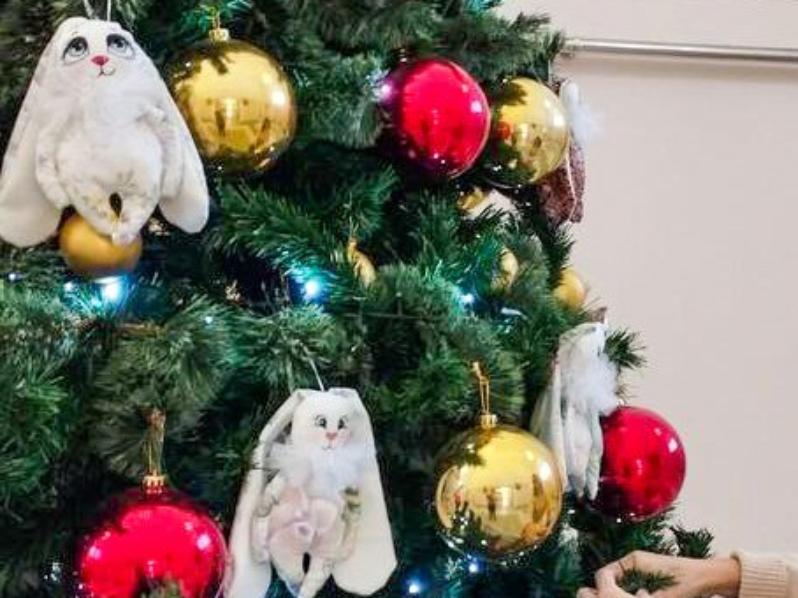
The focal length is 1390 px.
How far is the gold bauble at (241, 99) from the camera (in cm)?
78.7
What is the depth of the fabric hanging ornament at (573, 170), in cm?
111.7
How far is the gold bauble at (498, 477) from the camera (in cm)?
83.6
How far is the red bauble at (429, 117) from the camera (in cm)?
91.7
